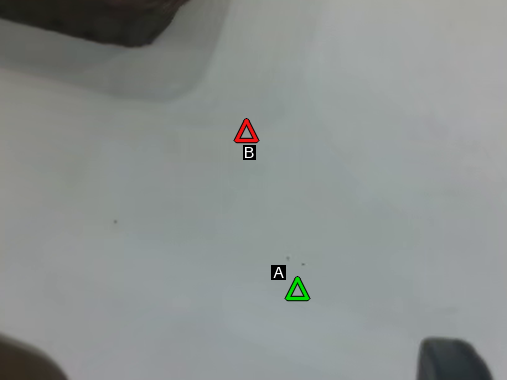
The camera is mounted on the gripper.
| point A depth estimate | 0.44 metres |
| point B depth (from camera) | 0.48 metres |
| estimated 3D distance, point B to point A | 0.11 metres |
